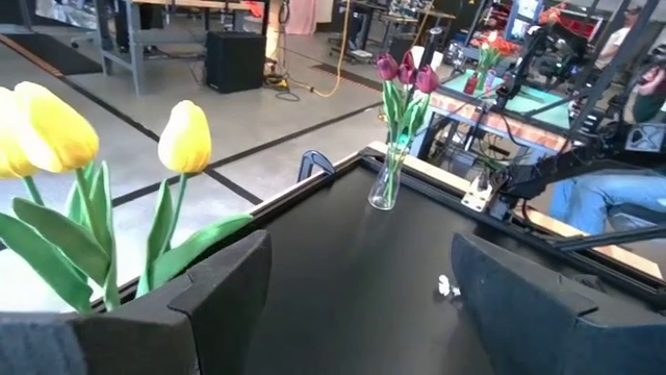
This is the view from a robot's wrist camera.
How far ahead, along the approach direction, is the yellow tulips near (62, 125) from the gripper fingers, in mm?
Around 85 mm.
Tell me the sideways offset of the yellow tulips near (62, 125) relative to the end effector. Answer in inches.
Left by 6.2 in.
